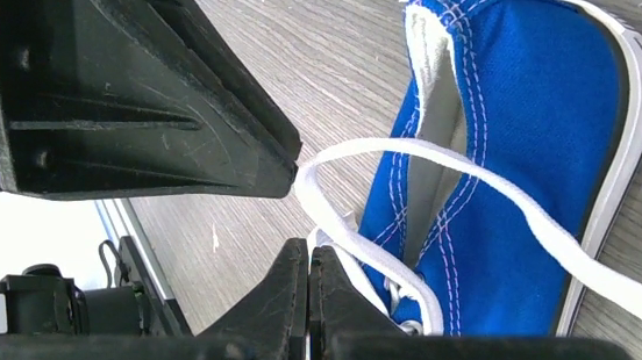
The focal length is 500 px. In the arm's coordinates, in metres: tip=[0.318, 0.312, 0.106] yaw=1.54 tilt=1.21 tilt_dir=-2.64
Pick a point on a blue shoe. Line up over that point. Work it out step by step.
Blue shoe: pixel (532, 99)
Going straight down, the gripper lands at: (386, 248)
Error right in the image ~ 0.047 m
Error up in the image ~ 0.043 m
Image right, in the arm's axes = (cos(yaw), sin(yaw)) = (cos(1.54), sin(1.54)) = (0.031, 1.000)
Image up, in the arm's axes = (-sin(yaw), cos(yaw)) = (-1.000, 0.031)
Move = error right * image right + error up * image up = 0.047 * (0.031, 1.000) + 0.043 * (-1.000, 0.031) = (-0.042, 0.048) m
New position = tip + move = (0.318, 0.312) + (-0.042, 0.048) = (0.276, 0.360) m
Distance to move = sqrt((-0.042)**2 + 0.048**2) = 0.064 m
Lined up to begin with (within 0.02 m)? 0.064 >= 0.02, so no
